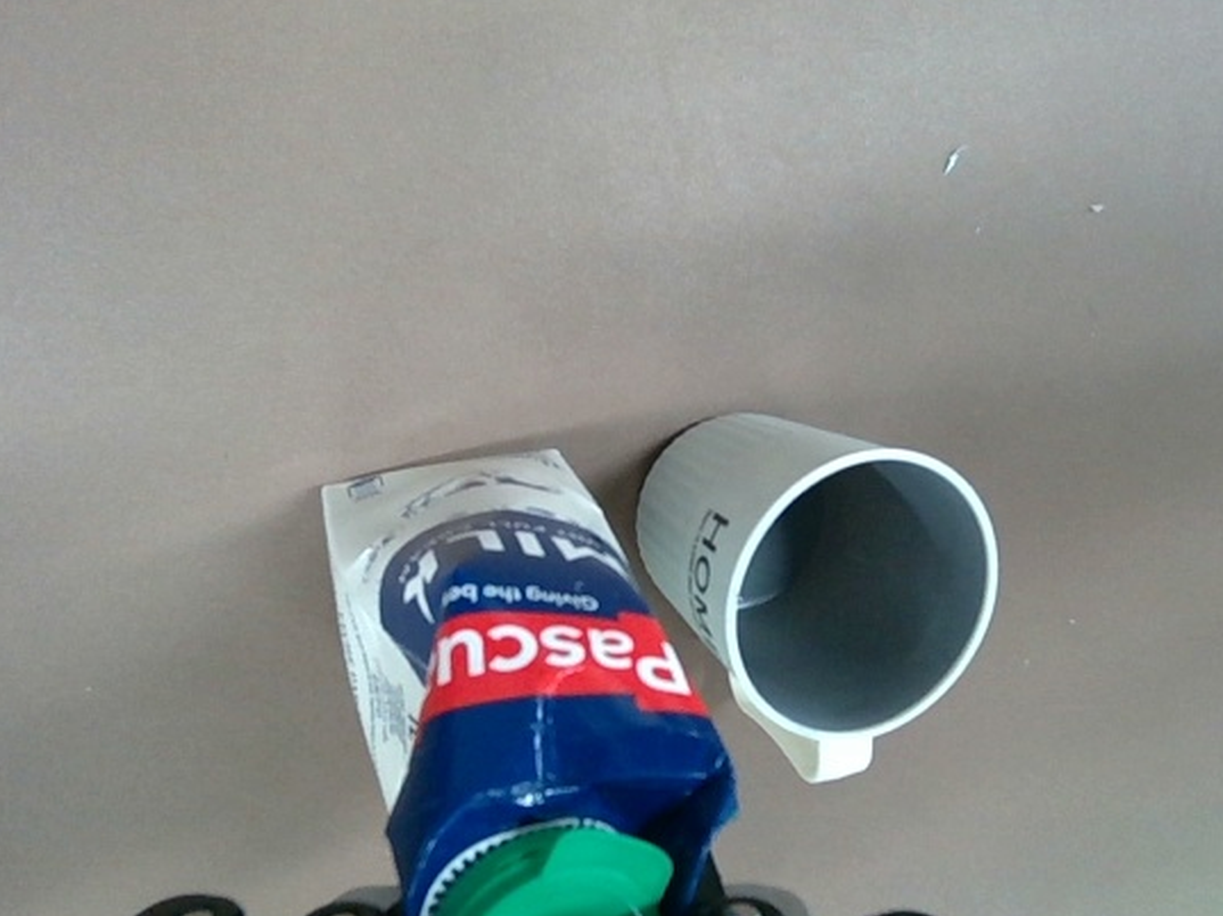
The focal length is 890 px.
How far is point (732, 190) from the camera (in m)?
0.290
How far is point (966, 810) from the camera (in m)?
0.396
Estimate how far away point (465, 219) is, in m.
0.269
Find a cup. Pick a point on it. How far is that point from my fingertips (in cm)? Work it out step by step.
Where the fingertips would meet: pixel (598, 883), depth ≈ 16.4 cm
Cup: pixel (825, 561), depth ≈ 31.8 cm
Forward = object depth - fingertip depth = 31.8 - 16.4 = 15.4 cm
Right of the fingertips ≈ 7.2 cm
Down from the fingertips ≈ -5.8 cm
Distance = √(forward² + right² + down²) = √(15.4² + 7.2² + (-5.8)²) = 18.0 cm
